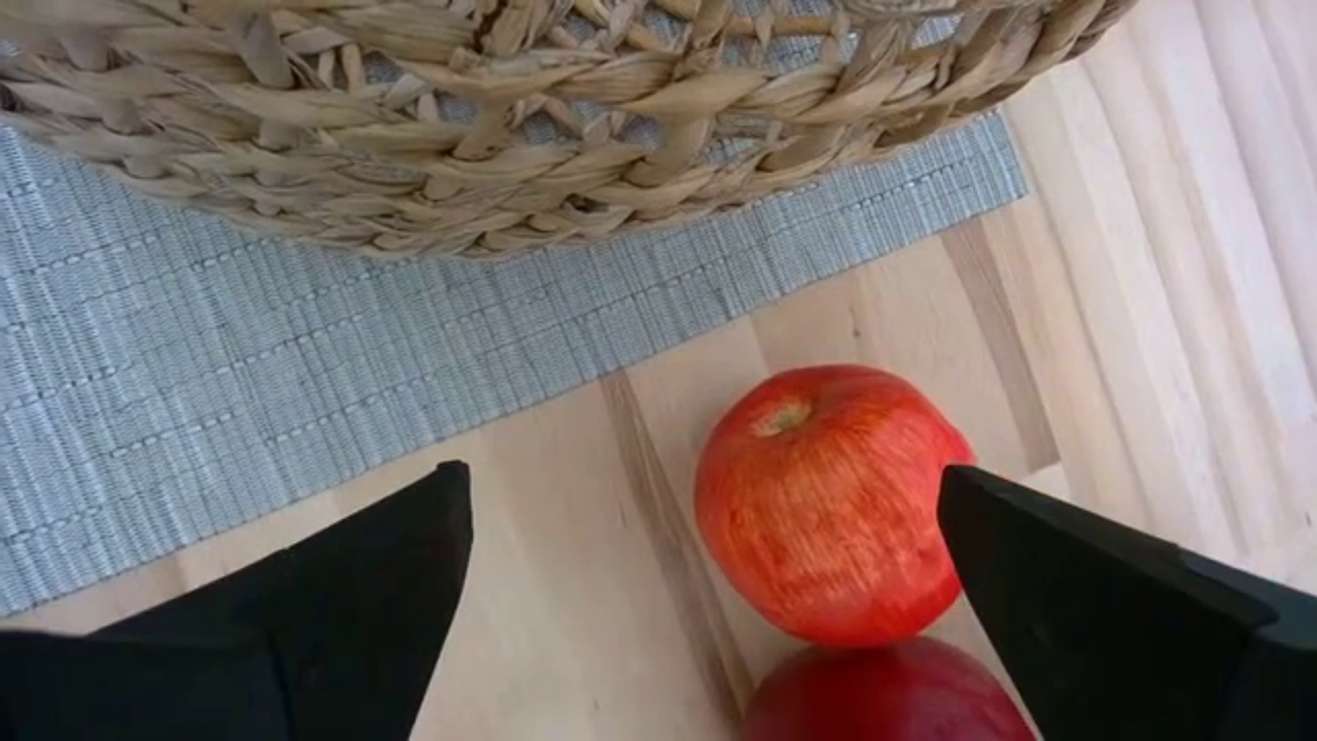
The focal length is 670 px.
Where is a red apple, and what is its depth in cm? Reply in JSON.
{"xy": [830, 451], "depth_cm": 15.5}
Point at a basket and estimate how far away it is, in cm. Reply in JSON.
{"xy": [404, 126], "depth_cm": 9.2}
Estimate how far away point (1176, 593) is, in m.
0.065
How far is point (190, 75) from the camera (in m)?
0.088
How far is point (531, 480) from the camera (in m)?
0.209
